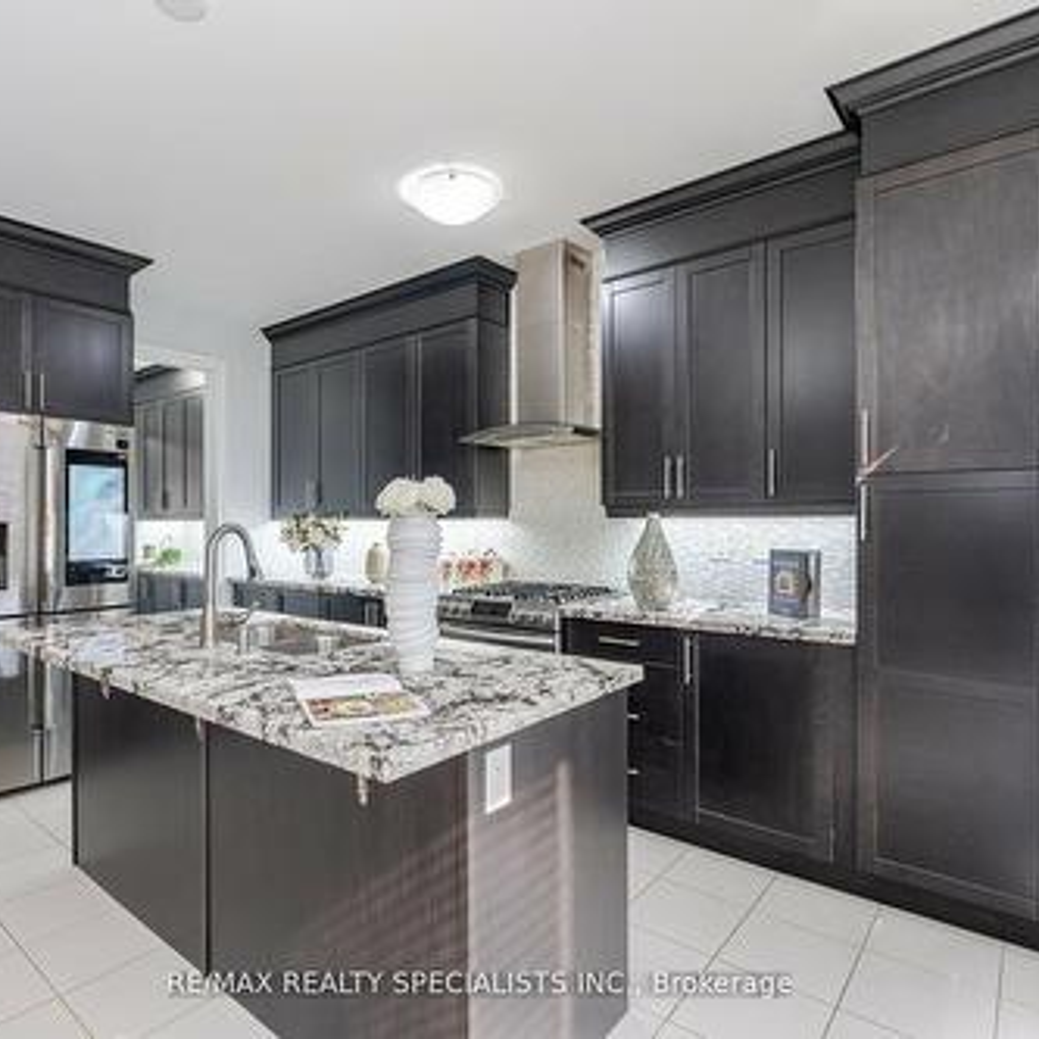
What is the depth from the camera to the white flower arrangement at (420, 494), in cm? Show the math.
Edges: (375, 500), (456, 498)
Actual size across the line of sight ≈ 21.3 cm
Size in the image = √((456 − 375)² + (500 − 498)²) = 81 px
Focal length ≈ 710 px
Distance = focal length × actual size ÷ size in the image = 710 × 21.3 ÷ 81 = 186.7 cm
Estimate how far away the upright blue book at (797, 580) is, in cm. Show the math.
Edges: (795, 549), (795, 619)
Actual size across the line of sight ≈ 28.5 cm
Size in the image = 619 − 549 = 70 px
Distance = focal length × actual size ÷ size in the image = 710 × 28.5 ÷ 70 = 289.1 cm
